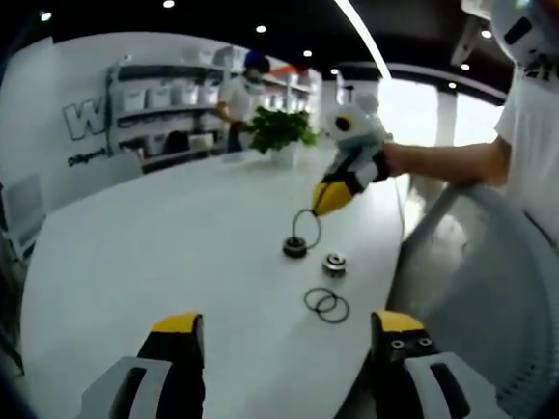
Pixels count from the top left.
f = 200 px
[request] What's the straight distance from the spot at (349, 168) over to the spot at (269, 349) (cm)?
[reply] 23.4
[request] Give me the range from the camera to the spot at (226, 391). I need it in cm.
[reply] 13.3
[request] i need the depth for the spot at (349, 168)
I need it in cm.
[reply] 24.7
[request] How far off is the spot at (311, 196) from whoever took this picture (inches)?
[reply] 24.3
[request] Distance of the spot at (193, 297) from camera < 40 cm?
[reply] Yep
